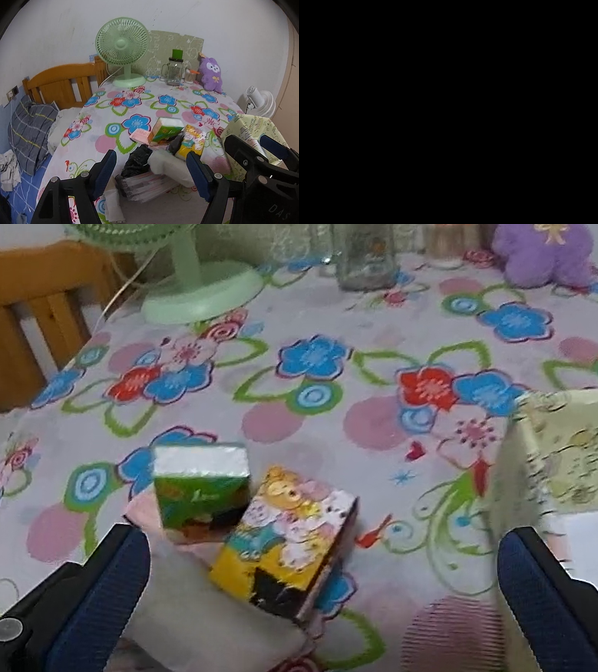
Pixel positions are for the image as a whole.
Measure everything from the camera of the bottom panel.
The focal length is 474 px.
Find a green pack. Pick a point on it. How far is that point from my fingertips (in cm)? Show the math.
Where the fingertips would meet: at (326, 532), depth: about 12.9 cm
Green pack: at (200, 490), depth: about 24.4 cm
Forward = object depth - fingertip depth = 24.4 - 12.9 = 11.5 cm
Right of the fingertips: about -6.6 cm
Down from the fingertips: about 1.1 cm
Total distance = sqrt(forward^2 + right^2 + down^2) = sqrt(11.5^2 + (-6.6)^2 + 1.1^2) = 13.3 cm
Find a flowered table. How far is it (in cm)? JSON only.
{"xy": [326, 368], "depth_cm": 44.0}
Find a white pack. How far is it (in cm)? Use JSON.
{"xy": [211, 636], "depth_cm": 19.0}
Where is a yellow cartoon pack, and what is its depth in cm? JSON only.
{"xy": [284, 540], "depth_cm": 22.6}
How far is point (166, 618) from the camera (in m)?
0.191
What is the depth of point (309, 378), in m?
0.430
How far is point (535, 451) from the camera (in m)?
0.184
